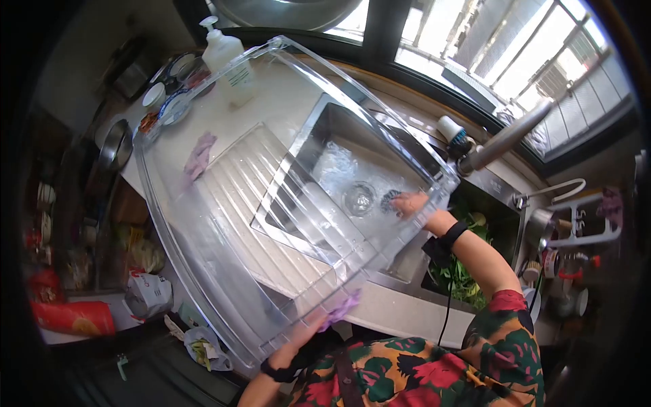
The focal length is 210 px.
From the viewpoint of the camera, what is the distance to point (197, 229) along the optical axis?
1.439ft

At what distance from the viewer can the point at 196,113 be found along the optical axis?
515mm

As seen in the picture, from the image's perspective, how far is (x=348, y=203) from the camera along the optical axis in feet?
1.974

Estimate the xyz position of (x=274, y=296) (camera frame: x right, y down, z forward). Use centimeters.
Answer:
(-12.8, 20.6, 41.1)

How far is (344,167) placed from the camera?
0.647 m

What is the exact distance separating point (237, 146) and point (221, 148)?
52 mm

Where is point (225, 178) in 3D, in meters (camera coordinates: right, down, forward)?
(-0.270, -0.061, 0.473)

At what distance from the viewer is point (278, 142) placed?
1.627 feet

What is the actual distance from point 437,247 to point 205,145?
629 mm

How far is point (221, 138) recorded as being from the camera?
499mm

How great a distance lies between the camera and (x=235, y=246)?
438 mm

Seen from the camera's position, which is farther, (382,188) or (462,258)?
(382,188)

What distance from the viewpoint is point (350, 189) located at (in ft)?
2.026

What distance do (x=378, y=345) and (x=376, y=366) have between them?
0.060 metres

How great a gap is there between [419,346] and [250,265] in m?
0.378

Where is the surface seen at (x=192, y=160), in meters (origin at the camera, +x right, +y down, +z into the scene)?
(-0.392, -0.118, 0.477)

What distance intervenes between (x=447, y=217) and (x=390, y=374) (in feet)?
0.970

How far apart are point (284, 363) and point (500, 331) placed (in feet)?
1.171

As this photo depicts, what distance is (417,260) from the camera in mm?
474
